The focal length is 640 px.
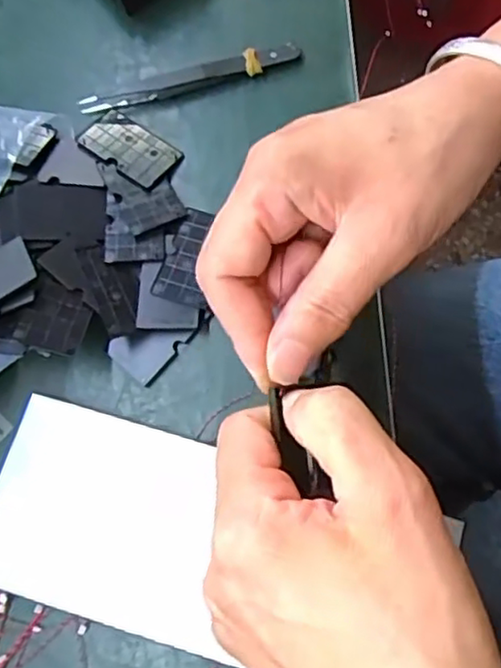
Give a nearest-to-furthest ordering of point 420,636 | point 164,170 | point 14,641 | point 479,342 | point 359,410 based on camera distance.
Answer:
point 420,636 < point 359,410 < point 14,641 < point 164,170 < point 479,342

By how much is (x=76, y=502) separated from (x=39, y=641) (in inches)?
2.26

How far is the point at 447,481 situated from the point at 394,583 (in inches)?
12.58

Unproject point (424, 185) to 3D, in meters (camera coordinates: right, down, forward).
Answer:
(0.056, -0.048, 0.199)

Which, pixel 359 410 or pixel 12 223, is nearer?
pixel 359 410

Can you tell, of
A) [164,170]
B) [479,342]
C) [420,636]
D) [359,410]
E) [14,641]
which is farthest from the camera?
[479,342]

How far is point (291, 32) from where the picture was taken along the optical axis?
1.118 feet

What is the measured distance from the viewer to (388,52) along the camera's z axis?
1.283ft

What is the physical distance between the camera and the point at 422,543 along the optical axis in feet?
0.577

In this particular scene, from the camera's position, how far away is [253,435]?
0.217m

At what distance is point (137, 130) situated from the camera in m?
0.338

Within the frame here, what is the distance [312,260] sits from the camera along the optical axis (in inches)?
8.99

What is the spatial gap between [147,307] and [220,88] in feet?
0.409

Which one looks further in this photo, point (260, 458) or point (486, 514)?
point (486, 514)

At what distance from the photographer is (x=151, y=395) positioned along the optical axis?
0.314m

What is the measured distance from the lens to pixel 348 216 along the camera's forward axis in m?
0.206

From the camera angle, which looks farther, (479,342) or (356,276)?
(479,342)

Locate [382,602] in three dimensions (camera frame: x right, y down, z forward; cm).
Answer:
(3.5, 7.0, 17.1)

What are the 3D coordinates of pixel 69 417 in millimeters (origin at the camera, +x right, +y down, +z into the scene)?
(-82, 37, 312)

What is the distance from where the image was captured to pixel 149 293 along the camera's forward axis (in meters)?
0.313

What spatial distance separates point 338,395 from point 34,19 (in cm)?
29.7

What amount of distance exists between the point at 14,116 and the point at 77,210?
60 millimetres

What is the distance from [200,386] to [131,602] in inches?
3.74
